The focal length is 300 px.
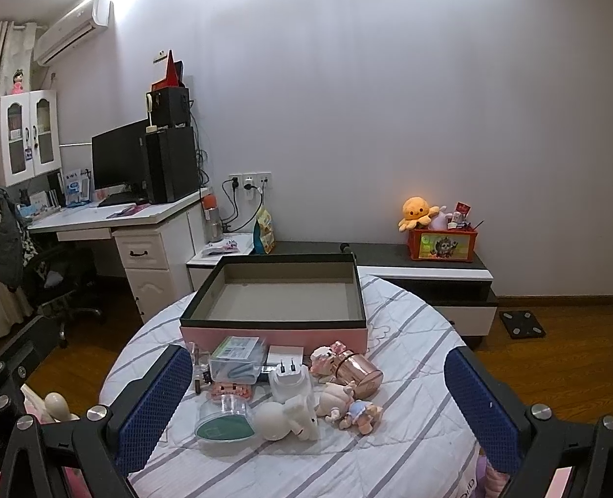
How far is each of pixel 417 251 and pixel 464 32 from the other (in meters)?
1.193

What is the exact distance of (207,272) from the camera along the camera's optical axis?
4.603ft

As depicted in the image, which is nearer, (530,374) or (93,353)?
(530,374)

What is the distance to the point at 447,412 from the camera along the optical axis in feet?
0.960

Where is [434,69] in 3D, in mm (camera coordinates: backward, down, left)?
(-1202, -901, -622)

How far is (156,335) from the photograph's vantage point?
463 millimetres

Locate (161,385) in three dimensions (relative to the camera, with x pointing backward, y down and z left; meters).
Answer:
(-0.079, 0.042, 0.046)

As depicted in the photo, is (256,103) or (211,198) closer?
(256,103)

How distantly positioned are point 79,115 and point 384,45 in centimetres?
209.1

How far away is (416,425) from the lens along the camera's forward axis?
0.928 ft

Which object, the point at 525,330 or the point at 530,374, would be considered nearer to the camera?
the point at 530,374

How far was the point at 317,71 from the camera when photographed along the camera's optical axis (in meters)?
1.315

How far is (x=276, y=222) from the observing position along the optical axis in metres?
1.653

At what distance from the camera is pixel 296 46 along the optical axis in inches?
50.32

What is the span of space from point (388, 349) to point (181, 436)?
1.018 feet

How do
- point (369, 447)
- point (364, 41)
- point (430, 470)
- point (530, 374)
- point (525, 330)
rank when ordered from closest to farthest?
point (430, 470)
point (369, 447)
point (530, 374)
point (364, 41)
point (525, 330)

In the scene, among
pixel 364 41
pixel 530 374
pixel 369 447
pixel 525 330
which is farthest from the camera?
pixel 525 330

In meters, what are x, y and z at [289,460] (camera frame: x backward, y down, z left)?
(-0.258, 0.220, 0.020)

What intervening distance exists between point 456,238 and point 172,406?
1.428 m

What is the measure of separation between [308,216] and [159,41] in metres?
1.439

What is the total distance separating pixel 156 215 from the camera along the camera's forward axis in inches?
46.44

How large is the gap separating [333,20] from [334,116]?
1.761 feet

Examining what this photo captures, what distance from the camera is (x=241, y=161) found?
1556mm
